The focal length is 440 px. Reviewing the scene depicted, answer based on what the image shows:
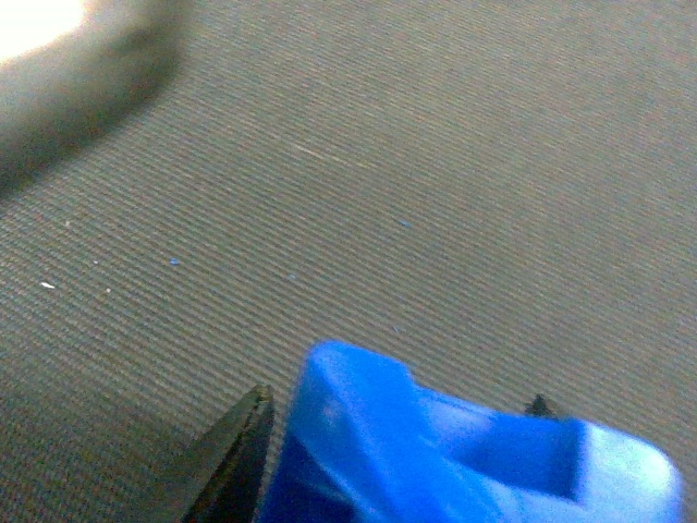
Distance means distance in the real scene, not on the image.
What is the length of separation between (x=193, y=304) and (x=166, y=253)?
0.065 ft

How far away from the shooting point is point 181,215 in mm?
140

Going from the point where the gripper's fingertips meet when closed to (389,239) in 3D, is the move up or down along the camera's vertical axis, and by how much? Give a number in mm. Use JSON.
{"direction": "up", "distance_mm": 33}

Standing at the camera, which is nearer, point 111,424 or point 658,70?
point 111,424

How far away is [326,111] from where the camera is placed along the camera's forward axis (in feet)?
0.535

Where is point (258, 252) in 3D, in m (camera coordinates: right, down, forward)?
(-0.031, -0.006, 0.137)

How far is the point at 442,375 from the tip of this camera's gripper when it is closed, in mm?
33

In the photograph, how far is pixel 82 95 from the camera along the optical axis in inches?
5.70

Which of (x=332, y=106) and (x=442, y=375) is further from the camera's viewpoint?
(x=332, y=106)

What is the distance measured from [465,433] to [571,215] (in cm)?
10.9

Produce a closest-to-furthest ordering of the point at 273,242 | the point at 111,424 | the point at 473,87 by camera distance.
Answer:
the point at 111,424 → the point at 273,242 → the point at 473,87

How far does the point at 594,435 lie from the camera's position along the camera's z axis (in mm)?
70

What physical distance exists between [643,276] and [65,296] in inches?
7.24

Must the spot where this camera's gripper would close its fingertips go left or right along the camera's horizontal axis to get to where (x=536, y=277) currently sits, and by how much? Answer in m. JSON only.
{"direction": "right", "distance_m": 0.049}

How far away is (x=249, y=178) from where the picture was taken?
0.487 ft

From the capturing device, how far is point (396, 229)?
0.145 meters

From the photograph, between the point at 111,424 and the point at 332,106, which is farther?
the point at 332,106

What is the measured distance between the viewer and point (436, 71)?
17.8 centimetres

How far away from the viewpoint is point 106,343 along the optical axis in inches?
4.77

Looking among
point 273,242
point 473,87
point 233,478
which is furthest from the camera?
point 473,87

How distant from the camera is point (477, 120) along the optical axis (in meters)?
0.170

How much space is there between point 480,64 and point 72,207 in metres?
0.165

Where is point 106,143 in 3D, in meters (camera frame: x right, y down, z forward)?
(-0.087, -0.044, 0.148)

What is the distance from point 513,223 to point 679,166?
0.264 feet

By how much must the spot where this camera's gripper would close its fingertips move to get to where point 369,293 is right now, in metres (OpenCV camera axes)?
(-0.005, -0.016, 0.032)

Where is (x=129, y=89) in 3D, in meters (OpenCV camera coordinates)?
(-0.083, -0.066, 0.156)

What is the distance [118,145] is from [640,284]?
0.606 ft
